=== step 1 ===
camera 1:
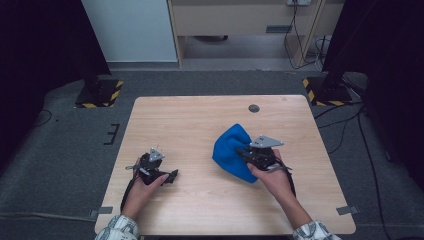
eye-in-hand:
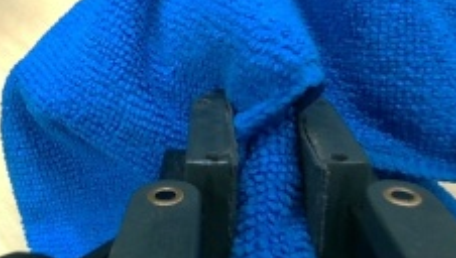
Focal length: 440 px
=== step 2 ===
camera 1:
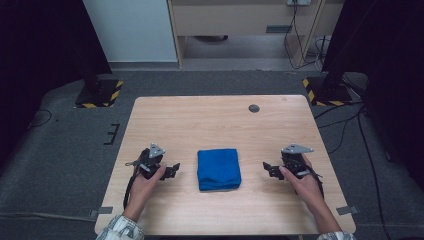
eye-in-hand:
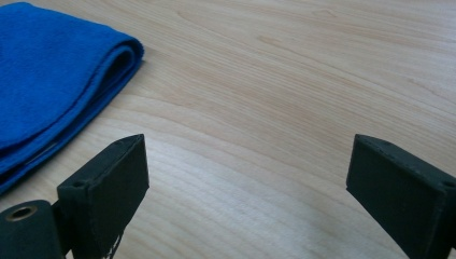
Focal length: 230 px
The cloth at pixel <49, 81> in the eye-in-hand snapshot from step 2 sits 16.7 centimetres from the camera.
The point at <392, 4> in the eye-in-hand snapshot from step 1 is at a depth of 9.9 centimetres.
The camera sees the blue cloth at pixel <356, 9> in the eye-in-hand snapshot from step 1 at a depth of 10.2 centimetres.
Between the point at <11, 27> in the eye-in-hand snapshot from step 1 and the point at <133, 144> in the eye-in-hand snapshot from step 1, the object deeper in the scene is the point at <11, 27> in the eye-in-hand snapshot from step 1.
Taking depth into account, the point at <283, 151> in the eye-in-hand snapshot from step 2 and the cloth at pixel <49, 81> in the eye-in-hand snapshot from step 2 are 17.1 centimetres apart.
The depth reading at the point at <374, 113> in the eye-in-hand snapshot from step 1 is 10.8 centimetres.
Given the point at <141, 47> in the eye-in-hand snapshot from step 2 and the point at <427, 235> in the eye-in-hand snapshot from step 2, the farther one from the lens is the point at <141, 47> in the eye-in-hand snapshot from step 2.
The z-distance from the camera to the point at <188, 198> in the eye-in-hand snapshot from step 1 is 7.0 centimetres.
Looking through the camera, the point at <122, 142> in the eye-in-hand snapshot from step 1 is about 11.1 centimetres away.
